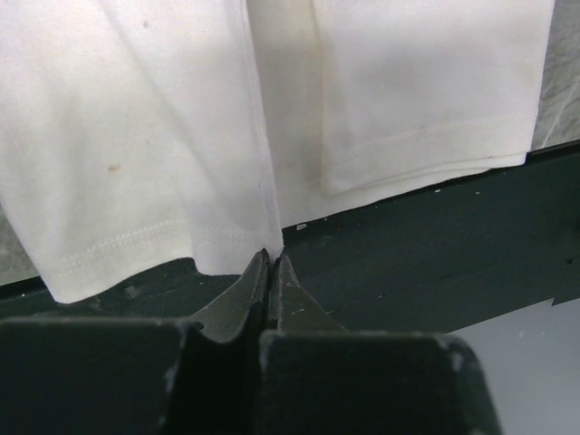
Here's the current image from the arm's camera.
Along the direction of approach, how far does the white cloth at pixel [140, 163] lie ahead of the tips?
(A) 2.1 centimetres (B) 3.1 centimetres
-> B
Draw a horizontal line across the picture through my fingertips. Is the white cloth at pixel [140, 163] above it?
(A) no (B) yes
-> B
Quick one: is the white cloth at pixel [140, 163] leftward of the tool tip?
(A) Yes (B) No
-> A
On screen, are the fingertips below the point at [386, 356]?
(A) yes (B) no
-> B
